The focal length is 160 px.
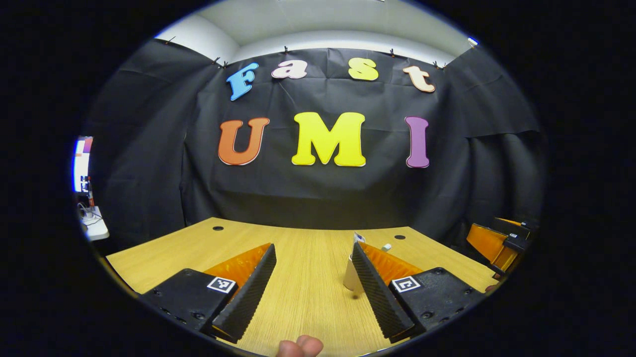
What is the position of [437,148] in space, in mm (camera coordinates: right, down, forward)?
(453, -141, 453)

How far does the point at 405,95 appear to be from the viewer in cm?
45.7

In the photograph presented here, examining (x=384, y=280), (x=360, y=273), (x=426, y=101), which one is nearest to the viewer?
(x=384, y=280)

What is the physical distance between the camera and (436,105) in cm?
42.8

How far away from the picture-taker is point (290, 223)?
1.665 feet

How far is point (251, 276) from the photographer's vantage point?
8.2cm

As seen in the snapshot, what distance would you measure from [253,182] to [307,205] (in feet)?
0.688

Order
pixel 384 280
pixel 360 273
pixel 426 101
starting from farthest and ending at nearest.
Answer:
pixel 426 101, pixel 360 273, pixel 384 280

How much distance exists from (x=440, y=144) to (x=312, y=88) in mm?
544

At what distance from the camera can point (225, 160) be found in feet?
1.763

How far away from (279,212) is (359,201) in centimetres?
26.4

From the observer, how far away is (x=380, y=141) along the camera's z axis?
467 millimetres

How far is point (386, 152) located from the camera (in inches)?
18.49

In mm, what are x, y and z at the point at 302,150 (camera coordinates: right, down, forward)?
(-41, -111, 487)

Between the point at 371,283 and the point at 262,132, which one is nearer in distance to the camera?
the point at 371,283

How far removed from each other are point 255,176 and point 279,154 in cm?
12.2

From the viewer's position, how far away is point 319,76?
0.505 m

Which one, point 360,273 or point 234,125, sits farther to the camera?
point 234,125

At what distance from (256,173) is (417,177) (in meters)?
0.562

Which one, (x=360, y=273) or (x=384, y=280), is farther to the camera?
(x=360, y=273)

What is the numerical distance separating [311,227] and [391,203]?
0.287 metres

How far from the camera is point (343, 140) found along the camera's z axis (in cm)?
47.3

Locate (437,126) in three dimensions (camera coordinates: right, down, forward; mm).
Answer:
(470, -243, 441)
